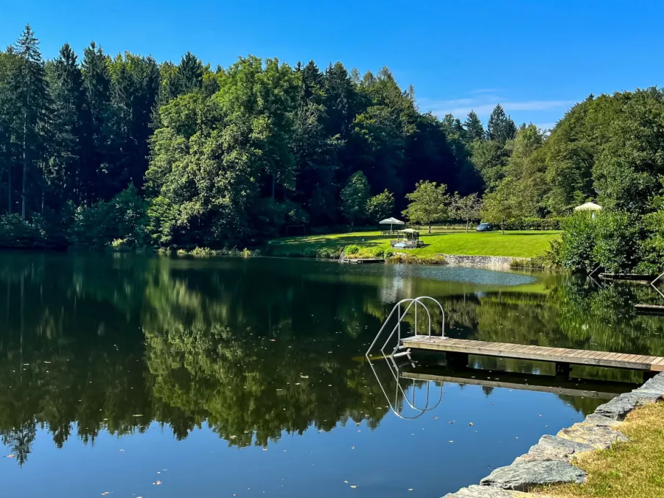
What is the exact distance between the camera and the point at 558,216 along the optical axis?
75.8 metres

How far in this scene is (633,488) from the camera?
26.9 ft

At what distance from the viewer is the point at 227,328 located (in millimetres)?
24514

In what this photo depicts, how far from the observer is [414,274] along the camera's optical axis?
161 ft

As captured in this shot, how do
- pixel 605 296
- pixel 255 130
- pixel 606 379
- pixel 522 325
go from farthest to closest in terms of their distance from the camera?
1. pixel 255 130
2. pixel 605 296
3. pixel 522 325
4. pixel 606 379

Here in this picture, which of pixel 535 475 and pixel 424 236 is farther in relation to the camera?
pixel 424 236

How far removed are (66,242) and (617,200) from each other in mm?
49678

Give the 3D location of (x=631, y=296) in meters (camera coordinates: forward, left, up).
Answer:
(37.16, -13.93, -2.27)

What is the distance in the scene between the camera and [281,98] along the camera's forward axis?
76.6 m

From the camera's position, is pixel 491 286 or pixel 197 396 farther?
pixel 491 286

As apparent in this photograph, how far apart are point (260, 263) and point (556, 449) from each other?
157ft

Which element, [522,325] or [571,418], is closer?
[571,418]

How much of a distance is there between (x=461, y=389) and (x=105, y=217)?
61.8 metres

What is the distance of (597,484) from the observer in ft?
27.6

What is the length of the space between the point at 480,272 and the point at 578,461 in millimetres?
43192

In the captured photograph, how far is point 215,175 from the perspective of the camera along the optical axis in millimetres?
66681

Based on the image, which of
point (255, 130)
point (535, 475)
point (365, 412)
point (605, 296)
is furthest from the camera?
point (255, 130)

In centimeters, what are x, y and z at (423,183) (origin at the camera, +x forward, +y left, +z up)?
(8124, -943, 679)

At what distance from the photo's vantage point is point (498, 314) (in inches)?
1177

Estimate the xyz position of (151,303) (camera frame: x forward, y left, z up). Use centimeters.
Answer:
(3079, 749, -225)

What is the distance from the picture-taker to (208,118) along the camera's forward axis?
7226cm

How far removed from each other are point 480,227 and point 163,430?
66.4 m

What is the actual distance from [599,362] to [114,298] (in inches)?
810
